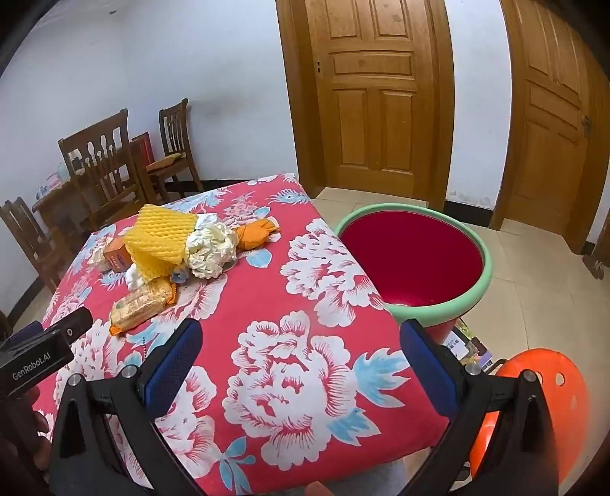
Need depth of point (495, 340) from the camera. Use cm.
That's 62.9 cm.
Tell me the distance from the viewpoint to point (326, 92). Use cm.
I'd estimate 130.5 cm.
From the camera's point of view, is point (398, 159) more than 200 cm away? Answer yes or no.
No
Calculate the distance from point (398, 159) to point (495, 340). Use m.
Straight line: 1.241 m.
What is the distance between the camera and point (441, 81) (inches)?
Maybe 32.0 in.
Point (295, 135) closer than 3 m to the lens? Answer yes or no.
Yes
